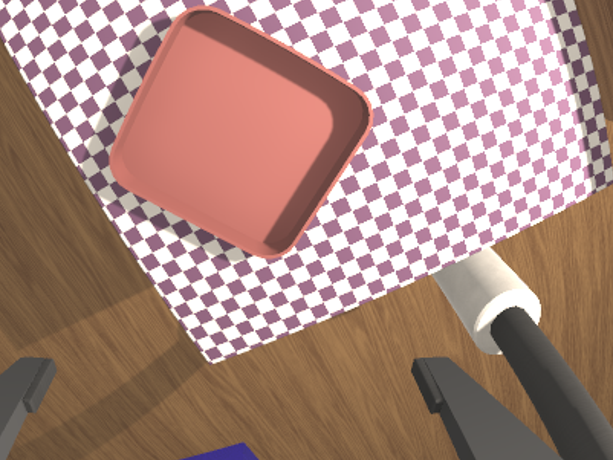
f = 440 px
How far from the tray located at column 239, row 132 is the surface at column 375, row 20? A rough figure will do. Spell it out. six inches
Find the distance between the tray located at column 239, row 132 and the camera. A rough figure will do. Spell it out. fifteen inches
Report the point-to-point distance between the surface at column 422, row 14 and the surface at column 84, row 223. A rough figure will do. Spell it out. forty-two inches
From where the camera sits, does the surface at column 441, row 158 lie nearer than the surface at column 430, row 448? yes
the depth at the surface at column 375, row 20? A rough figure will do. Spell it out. fourteen inches
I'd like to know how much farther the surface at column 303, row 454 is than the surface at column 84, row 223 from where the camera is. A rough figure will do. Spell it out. seventeen inches
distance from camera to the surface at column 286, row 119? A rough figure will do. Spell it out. fifteen inches
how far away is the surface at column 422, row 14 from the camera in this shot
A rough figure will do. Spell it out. fourteen inches
